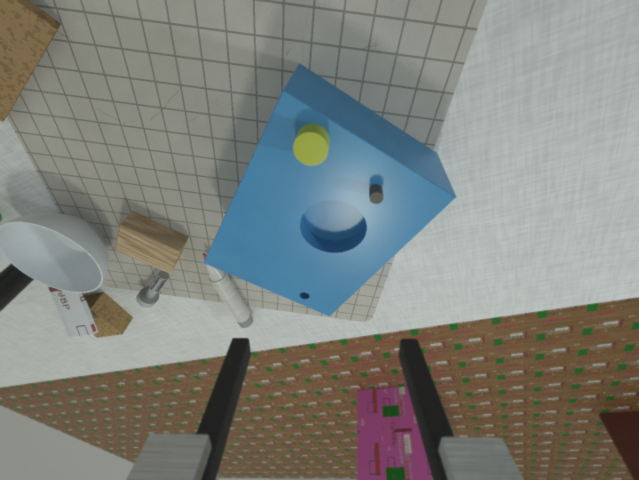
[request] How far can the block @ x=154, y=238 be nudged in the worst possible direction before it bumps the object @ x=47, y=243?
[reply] approx. 1.0 centimetres
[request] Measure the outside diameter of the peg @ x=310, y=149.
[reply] approx. 1.9 centimetres
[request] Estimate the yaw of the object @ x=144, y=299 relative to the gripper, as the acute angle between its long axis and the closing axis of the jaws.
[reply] approx. 50 degrees
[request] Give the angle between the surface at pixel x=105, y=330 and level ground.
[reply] approx. 0 degrees
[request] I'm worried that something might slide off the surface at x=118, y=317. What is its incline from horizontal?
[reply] approx. 90 degrees
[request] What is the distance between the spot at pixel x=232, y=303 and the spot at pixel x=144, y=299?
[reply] approx. 10.8 centimetres
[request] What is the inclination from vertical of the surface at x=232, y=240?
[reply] approx. 90 degrees
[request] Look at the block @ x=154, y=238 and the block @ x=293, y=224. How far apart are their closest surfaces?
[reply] approx. 5.2 centimetres
